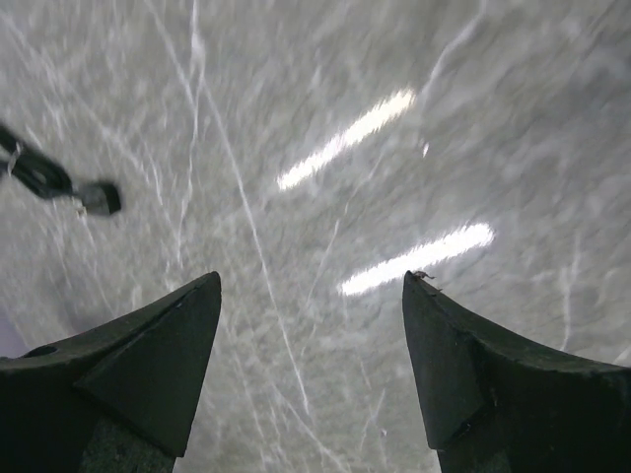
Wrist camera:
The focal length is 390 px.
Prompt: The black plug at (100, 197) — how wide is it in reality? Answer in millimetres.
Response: 42 millimetres.

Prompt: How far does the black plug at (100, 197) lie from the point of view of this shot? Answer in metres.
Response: 0.397 metres.

